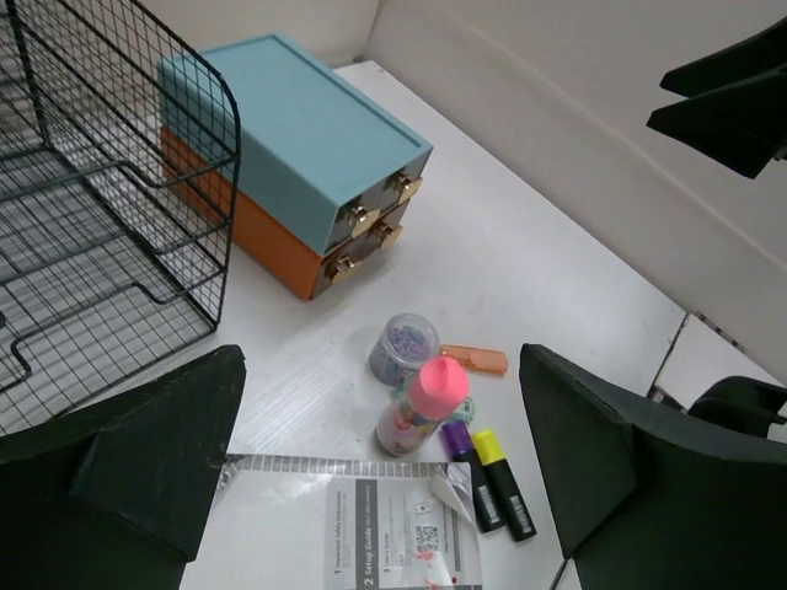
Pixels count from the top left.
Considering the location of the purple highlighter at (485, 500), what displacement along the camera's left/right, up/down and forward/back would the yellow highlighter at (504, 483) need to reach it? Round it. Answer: left: 2cm, down: 1cm, back: 1cm
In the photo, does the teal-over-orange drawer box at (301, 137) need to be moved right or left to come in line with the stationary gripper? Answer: right
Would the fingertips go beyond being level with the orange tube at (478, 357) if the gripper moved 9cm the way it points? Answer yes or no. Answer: no
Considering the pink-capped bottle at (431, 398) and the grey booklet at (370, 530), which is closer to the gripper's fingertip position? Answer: the pink-capped bottle
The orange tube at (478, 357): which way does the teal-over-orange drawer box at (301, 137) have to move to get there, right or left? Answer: right
